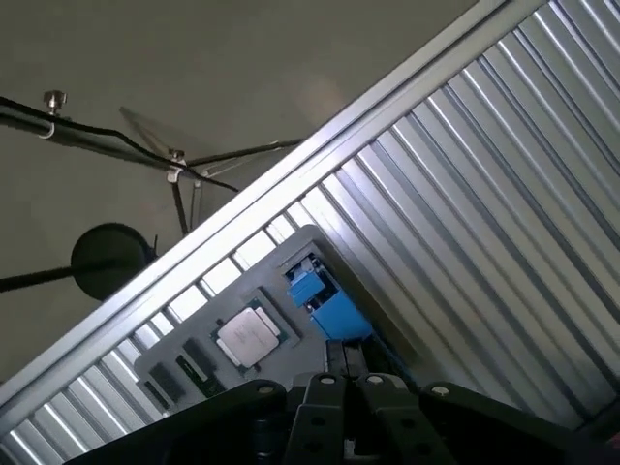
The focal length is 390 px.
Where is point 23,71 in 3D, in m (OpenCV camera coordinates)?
(-0.861, -0.502, 1.142)

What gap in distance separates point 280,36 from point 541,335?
109.1 centimetres

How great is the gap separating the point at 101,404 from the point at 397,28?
1.20 metres

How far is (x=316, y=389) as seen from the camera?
11.1 centimetres

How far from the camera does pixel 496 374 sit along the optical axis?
0.34 metres

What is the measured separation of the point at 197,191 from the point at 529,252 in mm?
953

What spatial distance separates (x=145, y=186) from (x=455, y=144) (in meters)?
1.00

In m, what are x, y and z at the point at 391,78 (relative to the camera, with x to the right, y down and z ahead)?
(0.073, -0.141, 0.339)

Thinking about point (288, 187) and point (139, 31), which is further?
point (139, 31)

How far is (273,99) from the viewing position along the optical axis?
3.713ft

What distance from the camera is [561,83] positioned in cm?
34.1

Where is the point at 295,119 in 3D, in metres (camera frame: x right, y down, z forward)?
(-0.041, -0.349, 1.132)

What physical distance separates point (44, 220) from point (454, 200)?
1212 mm

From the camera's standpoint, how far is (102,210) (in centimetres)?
112.9

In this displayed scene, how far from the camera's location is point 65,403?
341mm

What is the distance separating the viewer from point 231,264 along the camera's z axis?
34.2cm

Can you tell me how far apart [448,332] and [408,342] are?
37mm

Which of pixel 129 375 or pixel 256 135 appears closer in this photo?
pixel 129 375

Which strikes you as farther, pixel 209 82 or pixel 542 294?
pixel 209 82

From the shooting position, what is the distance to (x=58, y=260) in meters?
1.13

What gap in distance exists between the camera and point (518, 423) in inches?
3.69
